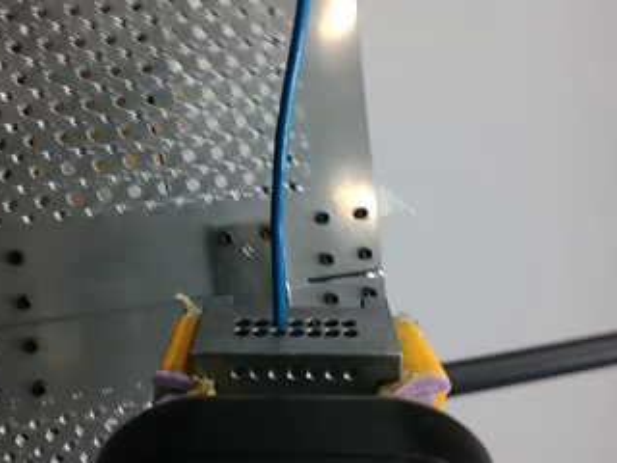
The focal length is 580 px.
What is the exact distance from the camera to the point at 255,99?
40.9 cm

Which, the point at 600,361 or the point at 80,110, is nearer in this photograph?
the point at 80,110

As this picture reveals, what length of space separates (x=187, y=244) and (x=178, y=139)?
7.3cm

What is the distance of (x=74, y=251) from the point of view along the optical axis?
0.391 meters

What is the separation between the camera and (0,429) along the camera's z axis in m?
0.389

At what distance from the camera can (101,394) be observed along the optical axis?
15.79 inches

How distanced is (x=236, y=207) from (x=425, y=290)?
19.9 cm

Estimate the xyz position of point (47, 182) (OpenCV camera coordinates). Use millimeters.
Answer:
(-175, -33, 385)

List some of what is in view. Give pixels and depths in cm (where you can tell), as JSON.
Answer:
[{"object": "perforated metal table", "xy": [24, 116], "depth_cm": 37.9}, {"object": "small screwed plate", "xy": [241, 259], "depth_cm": 40.9}, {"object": "thin blue cable", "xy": [282, 174]}, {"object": "dark rectangular connector block", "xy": [294, 357]}]

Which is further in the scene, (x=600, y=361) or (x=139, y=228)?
(x=600, y=361)

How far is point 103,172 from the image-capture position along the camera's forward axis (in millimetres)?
392

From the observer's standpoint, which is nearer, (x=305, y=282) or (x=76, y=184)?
(x=76, y=184)

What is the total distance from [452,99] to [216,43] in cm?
22.9

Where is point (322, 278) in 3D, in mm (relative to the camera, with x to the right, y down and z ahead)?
(11, 35, 427)

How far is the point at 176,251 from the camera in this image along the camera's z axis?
1.329ft

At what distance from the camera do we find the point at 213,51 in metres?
0.401

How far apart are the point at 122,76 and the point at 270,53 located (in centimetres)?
10.3

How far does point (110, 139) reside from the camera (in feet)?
1.285
